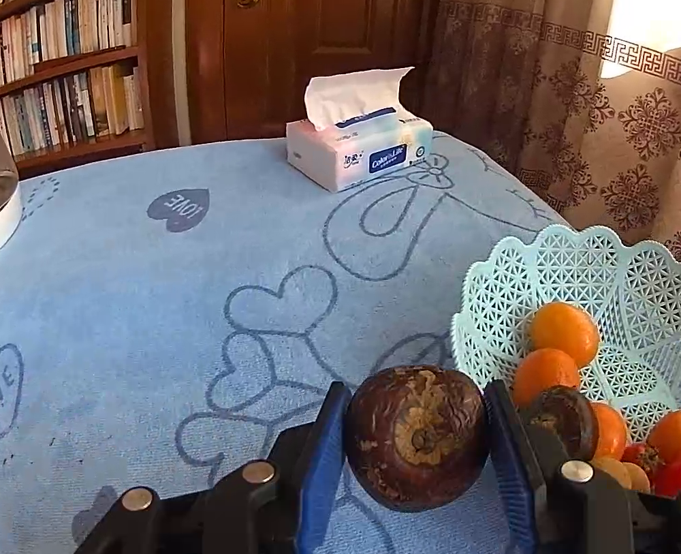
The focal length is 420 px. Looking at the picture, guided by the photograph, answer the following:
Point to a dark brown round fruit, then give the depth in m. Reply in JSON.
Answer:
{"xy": [417, 439], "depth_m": 0.096}

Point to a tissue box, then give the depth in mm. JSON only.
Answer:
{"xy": [359, 149], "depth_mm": 374}

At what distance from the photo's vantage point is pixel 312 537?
6.8 cm

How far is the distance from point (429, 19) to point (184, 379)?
1.338 m

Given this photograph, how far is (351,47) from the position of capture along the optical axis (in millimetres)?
1200

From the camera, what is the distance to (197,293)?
0.905ft

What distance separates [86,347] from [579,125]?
2.817 feet

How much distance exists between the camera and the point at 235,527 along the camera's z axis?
0.202 feet

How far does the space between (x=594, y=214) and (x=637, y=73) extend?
0.991 ft

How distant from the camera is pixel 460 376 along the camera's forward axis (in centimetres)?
10.9

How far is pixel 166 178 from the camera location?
1.347ft

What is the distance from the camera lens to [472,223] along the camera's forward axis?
0.342 meters

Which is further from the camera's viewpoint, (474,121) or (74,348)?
(474,121)

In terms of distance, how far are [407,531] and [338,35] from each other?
4.400 feet

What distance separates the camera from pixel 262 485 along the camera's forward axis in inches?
2.86

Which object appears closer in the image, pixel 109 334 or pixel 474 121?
pixel 109 334

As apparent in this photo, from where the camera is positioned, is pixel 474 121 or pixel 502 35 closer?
pixel 502 35

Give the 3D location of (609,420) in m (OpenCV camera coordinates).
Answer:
(0.124, 0.069, 0.159)

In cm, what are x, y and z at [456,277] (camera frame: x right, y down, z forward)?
(8.3, 0.0, 29.1)

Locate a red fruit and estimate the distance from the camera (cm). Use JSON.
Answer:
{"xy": [677, 476], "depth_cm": 12.6}
